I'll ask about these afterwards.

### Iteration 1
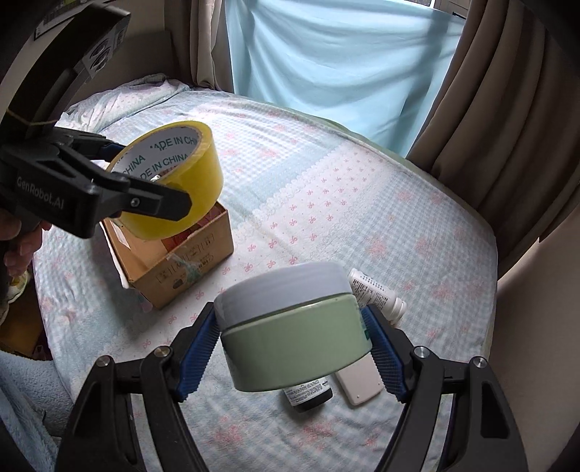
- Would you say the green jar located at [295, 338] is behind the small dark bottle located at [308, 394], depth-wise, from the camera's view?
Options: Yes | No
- No
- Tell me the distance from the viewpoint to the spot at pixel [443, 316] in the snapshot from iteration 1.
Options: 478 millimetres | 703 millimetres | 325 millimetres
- 325 millimetres

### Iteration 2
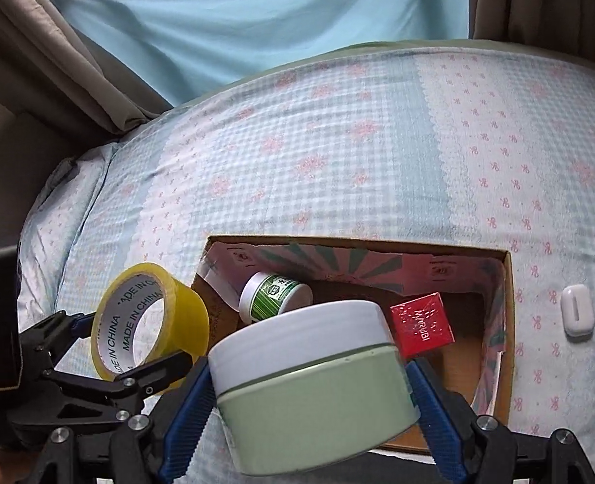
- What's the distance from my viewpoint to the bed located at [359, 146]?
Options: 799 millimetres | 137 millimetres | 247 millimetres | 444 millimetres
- 444 millimetres
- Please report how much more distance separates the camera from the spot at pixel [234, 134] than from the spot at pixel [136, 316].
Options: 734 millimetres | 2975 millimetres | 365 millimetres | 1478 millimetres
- 365 millimetres
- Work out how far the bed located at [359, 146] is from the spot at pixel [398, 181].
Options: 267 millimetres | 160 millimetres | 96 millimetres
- 96 millimetres
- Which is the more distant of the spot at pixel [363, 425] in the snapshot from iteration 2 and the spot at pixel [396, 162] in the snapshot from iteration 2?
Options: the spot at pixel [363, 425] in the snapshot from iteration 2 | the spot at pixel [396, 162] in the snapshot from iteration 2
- the spot at pixel [396, 162] in the snapshot from iteration 2
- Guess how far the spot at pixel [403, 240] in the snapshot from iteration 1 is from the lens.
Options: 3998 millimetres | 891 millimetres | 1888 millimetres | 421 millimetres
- 421 millimetres
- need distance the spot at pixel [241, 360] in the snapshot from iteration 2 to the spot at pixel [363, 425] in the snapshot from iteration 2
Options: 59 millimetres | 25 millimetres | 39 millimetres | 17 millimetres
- 39 millimetres
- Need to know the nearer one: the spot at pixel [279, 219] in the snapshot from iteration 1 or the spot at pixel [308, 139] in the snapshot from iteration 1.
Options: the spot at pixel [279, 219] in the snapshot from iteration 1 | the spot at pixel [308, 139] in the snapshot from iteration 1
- the spot at pixel [279, 219] in the snapshot from iteration 1
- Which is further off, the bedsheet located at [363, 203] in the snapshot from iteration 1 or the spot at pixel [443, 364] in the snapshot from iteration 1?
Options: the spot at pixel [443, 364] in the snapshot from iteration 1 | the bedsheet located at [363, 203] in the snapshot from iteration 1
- the bedsheet located at [363, 203] in the snapshot from iteration 1
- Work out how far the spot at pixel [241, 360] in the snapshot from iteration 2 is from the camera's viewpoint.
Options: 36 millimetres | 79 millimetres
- 79 millimetres
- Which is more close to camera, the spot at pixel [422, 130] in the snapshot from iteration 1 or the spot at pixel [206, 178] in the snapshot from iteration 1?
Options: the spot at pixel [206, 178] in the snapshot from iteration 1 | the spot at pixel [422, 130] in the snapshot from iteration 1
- the spot at pixel [206, 178] in the snapshot from iteration 1
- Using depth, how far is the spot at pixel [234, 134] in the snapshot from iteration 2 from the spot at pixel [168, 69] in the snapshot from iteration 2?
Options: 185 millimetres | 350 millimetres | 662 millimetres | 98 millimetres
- 662 millimetres
